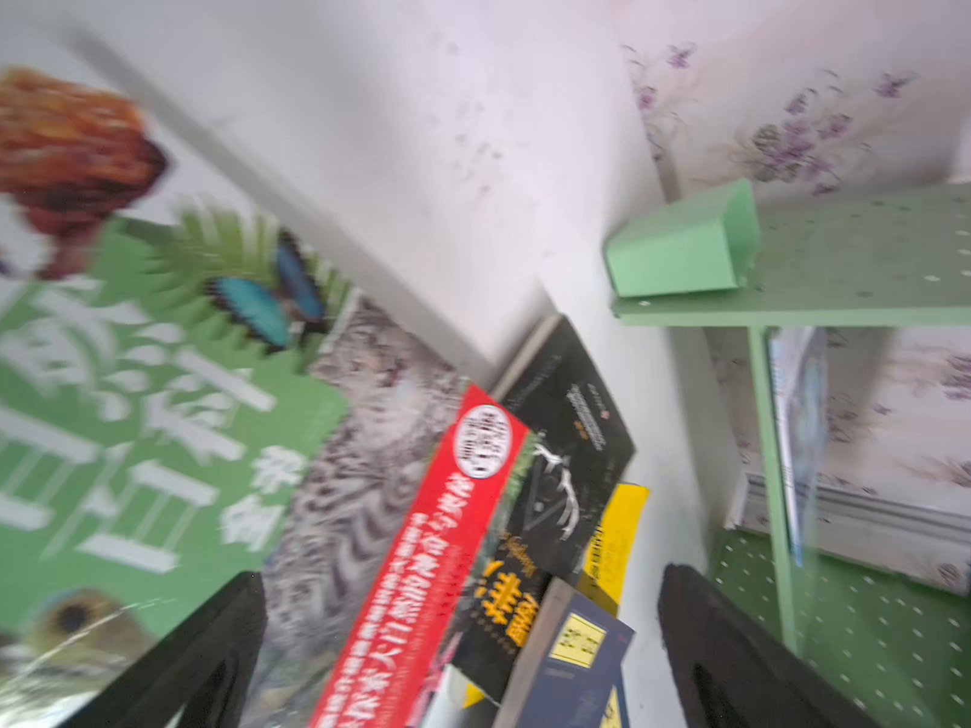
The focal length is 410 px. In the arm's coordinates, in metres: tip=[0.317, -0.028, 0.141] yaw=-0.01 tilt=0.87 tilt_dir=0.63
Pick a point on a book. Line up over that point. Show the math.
Book: at (565, 673)
Spot straight below the gripper: (308, 495)
Offset right in the image ≈ 0.194 m
Offset up in the image ≈ -0.167 m
Image right, in the arm's axes = (cos(yaw), sin(yaw)) = (cos(-0.01), sin(-0.01)) = (1.000, -0.010)
Image up, in the arm's axes = (-sin(yaw), cos(yaw)) = (0.010, 1.000)
Move = offset right * image right + offset up * image up = 0.194 * (1.000, -0.010) + (-0.167) * (0.010, 1.000) = (0.192, -0.169) m
Goal = tip + move = (0.317, -0.028) + (0.192, -0.169) = (0.509, -0.197) m
Distance to move = sqrt(0.192^2 + (-0.169)^2) = 0.256 m
Already lined up (within 0.02 m)? 0.256 >= 0.02, so no
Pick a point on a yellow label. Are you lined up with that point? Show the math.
Yellow label: at (581, 635)
Spot straight below the gripper: (308, 495)
Offset right in the image ≈ 0.204 m
Offset up in the image ≈ -0.143 m
Image right, in the arm's axes = (cos(yaw), sin(yaw)) = (cos(-0.01), sin(-0.01)) = (1.000, -0.010)
Image up, in the arm's axes = (-sin(yaw), cos(yaw)) = (0.010, 1.000)
Move = offset right * image right + offset up * image up = 0.204 * (1.000, -0.010) + (-0.143) * (0.010, 1.000) = (0.203, -0.145) m
Goal = tip + move = (0.317, -0.028) + (0.203, -0.145) = (0.520, -0.173) m
Distance to move = sqrt(0.203^2 + (-0.145)^2) = 0.249 m
Lined up (within 0.02 m)? 0.249 >= 0.02, so no
